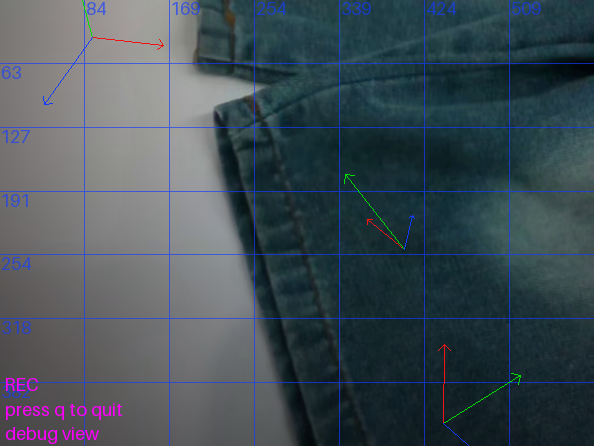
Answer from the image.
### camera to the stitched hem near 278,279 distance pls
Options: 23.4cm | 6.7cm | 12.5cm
23.4cm

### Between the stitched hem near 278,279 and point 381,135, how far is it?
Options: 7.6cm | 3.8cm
7.6cm

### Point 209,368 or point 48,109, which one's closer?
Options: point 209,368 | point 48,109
point 209,368

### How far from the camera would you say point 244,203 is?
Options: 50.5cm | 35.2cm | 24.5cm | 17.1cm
24.5cm

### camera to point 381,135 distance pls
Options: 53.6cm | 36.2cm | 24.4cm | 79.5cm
24.4cm

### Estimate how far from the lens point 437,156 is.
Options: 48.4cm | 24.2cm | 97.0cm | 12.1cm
24.2cm

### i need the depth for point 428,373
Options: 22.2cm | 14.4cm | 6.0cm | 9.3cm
22.2cm

